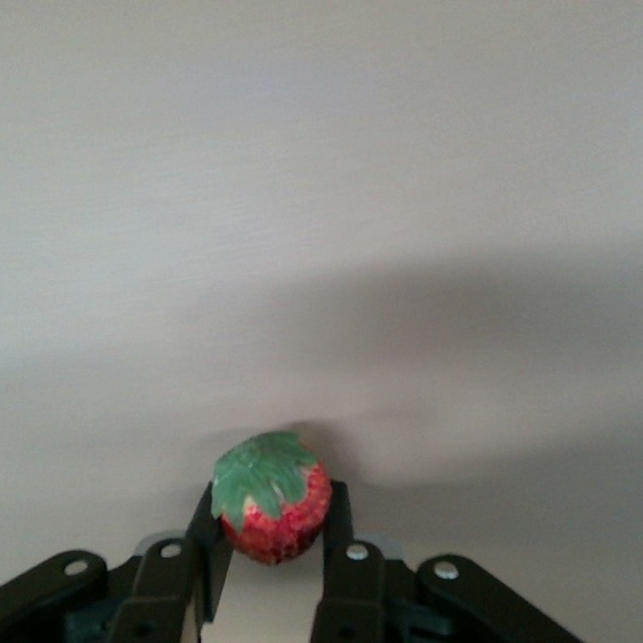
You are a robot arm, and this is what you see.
### What's the minimum gripper opening that fits around the small red strawberry? Roughly is fine.
29 millimetres or so.

